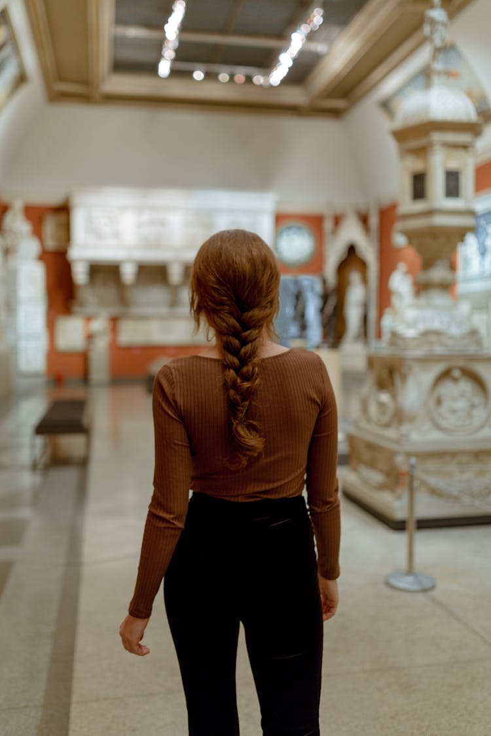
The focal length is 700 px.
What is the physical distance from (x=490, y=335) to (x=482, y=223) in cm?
188

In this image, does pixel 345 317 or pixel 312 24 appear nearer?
pixel 312 24

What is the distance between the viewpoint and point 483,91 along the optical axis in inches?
418

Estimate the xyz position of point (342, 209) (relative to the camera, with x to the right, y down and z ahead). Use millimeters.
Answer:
(2374, -3895, 17188)

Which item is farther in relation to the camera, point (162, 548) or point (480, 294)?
point (480, 294)

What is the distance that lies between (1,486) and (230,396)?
552 cm

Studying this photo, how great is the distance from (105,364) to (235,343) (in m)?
15.3

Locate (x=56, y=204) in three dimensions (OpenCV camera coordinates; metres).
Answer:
(-4.32, -3.74, 15.98)

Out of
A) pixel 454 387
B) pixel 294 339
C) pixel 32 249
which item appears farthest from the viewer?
pixel 32 249

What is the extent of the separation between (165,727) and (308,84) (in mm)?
14051

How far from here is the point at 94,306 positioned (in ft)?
55.0

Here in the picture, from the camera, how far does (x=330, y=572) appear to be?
1732 mm

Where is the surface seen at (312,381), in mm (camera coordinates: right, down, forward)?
(148, 30, 1546)

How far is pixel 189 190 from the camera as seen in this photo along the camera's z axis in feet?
52.3

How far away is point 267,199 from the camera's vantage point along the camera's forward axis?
632 inches

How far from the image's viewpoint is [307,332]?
27.4 feet

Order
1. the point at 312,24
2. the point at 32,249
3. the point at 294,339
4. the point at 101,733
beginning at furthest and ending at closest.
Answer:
the point at 32,249 → the point at 312,24 → the point at 294,339 → the point at 101,733

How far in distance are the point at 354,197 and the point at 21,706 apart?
51.8 feet

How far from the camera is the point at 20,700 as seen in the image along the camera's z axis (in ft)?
8.95

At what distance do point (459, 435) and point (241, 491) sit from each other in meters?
3.95

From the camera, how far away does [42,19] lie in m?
10.7

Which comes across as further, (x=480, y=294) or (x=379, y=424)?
(x=480, y=294)

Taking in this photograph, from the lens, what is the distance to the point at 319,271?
17422 millimetres
